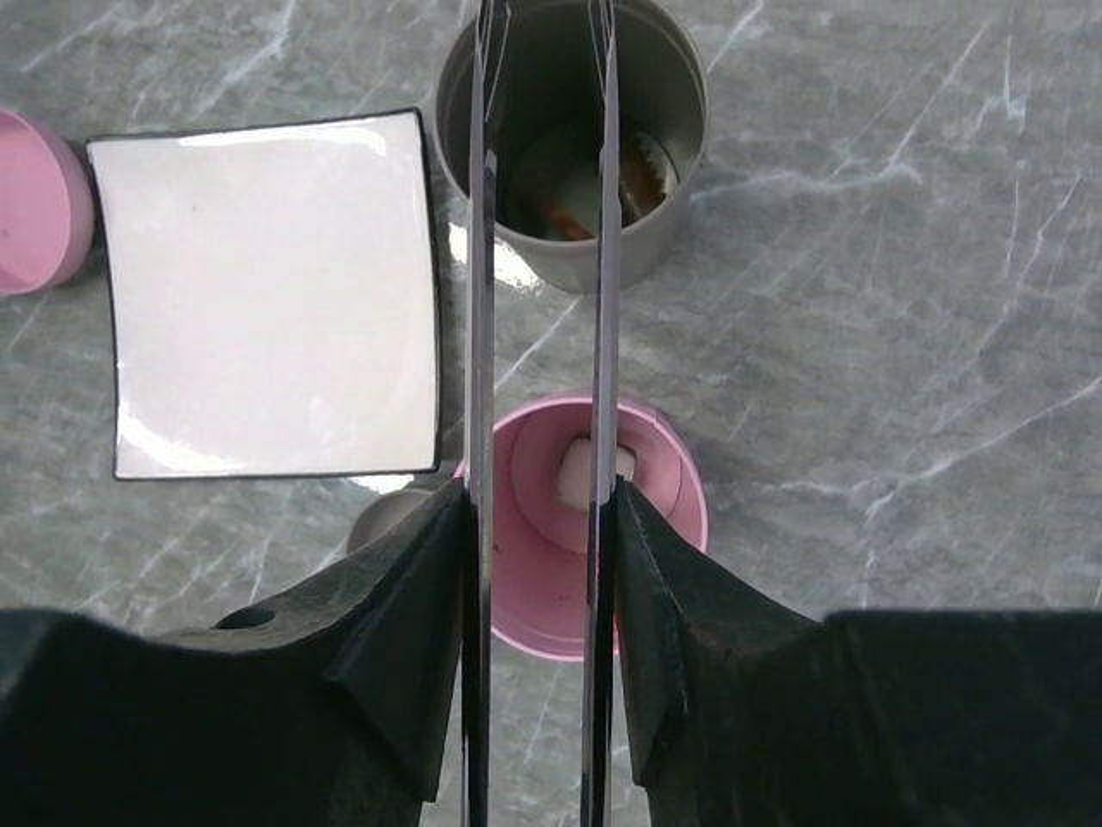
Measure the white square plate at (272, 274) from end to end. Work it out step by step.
Actual span ≈ 21.3 cm
Edge pixels: (255, 130), (284, 474)
Span in pixels = √((284 − 255)² + (474 − 130)²) = 345 px
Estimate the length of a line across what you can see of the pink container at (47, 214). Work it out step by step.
Actual span ≈ 9.3 cm
Edge pixels: (47, 130), (47, 286)
Span in pixels = 286 − 130 = 156 px
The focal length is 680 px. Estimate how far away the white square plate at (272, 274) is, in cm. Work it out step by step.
Depth = focal length × actual span / span in pixels = 680 × 21.3 / 345 = 42.0 cm
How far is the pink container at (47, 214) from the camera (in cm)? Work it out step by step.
Depth = focal length × actual span / span in pixels = 680 × 9.3 / 156 = 40.5 cm
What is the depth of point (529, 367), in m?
0.420
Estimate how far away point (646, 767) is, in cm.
8.7
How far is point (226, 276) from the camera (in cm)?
42.4
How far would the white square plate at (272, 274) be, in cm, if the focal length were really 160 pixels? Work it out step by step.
Depth = focal length × actual span / span in pixels = 160 × 21.3 / 345 = 9.9 cm
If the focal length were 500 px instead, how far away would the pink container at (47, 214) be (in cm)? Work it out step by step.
Depth = focal length × actual span / span in pixels = 500 × 9.3 / 156 = 29.8 cm
